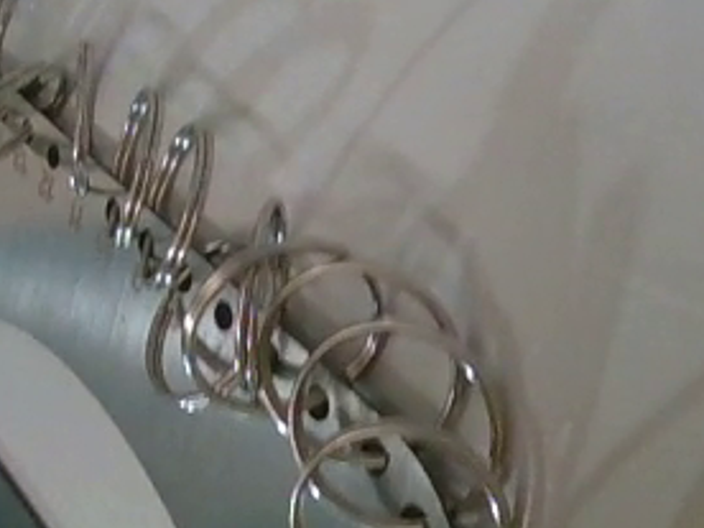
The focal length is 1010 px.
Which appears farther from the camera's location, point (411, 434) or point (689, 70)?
point (411, 434)

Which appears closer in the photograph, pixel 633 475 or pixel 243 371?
pixel 633 475

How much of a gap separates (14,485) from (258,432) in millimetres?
72

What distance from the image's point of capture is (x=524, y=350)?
0.327ft

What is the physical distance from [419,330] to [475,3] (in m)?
0.035

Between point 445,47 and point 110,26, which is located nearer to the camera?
point 445,47

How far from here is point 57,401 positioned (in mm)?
167

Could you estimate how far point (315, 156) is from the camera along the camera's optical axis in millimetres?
121

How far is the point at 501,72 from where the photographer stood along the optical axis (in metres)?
0.101

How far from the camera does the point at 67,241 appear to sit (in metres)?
0.162

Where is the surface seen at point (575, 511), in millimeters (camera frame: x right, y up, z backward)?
(21, -24, -96)

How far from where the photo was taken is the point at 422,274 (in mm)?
109

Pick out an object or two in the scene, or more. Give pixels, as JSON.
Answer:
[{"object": "split rings", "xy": [399, 501]}]

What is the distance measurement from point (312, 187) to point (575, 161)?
3.7 cm

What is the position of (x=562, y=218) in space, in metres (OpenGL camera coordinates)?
(0.020, 0.004, -0.096)

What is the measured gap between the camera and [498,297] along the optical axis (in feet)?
0.334

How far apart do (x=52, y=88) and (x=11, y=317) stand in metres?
0.042

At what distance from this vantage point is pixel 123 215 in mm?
150
